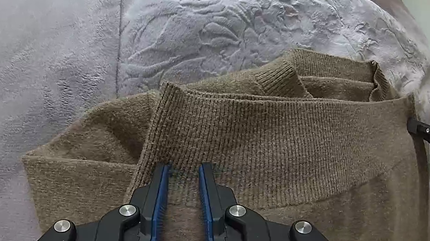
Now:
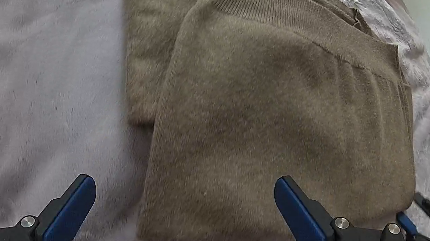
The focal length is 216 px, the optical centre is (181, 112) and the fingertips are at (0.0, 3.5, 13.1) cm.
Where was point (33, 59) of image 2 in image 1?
out of view
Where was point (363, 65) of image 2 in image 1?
[382, 169]
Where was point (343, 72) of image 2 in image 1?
[357, 202]
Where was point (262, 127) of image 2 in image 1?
out of view
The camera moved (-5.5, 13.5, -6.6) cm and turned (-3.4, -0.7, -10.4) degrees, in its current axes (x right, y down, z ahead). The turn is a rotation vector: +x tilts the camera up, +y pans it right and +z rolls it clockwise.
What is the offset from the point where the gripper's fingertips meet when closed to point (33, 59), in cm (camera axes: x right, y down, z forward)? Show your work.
In image 1: out of view, so can't triangulate
Estimated depth ≈ 14.7 cm
Right of the camera ≈ -12.5 cm
Down from the camera ≈ -4.5 cm
Offset = (right, down, depth) - fingertips = (-12.5, -4.5, 14.7) - (0.0, 3.5, 13.1) = (-12.5, -8.0, 1.6) cm
Would closing now pinch that exact spot? no
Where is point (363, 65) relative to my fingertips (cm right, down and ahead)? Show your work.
In image 1: (382, 169)
Lens distortion: too large to triangulate
Estimated depth ≈ 19.3 cm
Right of the camera ≈ 22.8 cm
Down from the camera ≈ -5.9 cm
Offset = (right, down, depth) - fingertips = (22.8, -5.9, 19.3) - (0.0, 3.5, 13.1) = (22.8, -9.4, 6.2) cm
Would closing now pinch that exact spot? no
